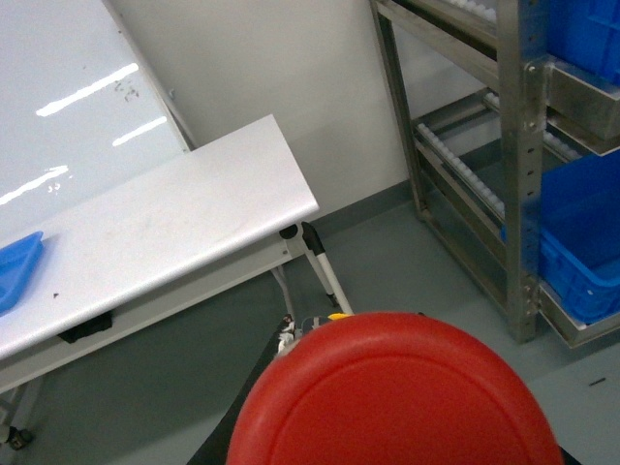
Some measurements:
Query: Find the distance between the red button near x=391, y=392 and the camera. In millimeters, please.
Result: Its depth is about 60mm.
Query: Depth reading at the spot at pixel x=76, y=189 in millimeters?
Result: About 1045mm.
Query: Need to know the nearer one: the spot at pixel x=429, y=120 or the spot at pixel x=475, y=290.
Result: The spot at pixel x=475, y=290, it seems.
Query: how far away is the spot at pixel x=458, y=191 from the camera in this shot
In millimeters, please.
Result: 1185mm from the camera.
Query: Of the spot at pixel x=115, y=256 and the spot at pixel x=65, y=196, which is a longer way from the camera?
Result: The spot at pixel x=65, y=196 is more distant.
Query: Please estimate how far the spot at pixel x=569, y=308 lies from the red button near x=391, y=392. In millimeters, please.
Result: About 991mm.
